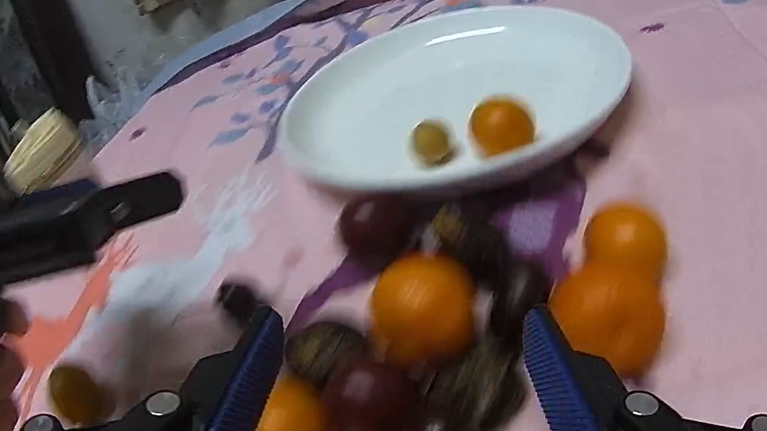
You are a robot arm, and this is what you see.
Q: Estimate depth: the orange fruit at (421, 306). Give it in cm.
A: 16.1
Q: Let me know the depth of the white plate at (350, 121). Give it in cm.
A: 36.0
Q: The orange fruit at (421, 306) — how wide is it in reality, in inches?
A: 1.5
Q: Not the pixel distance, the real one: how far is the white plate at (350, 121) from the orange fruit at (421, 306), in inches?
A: 9.0
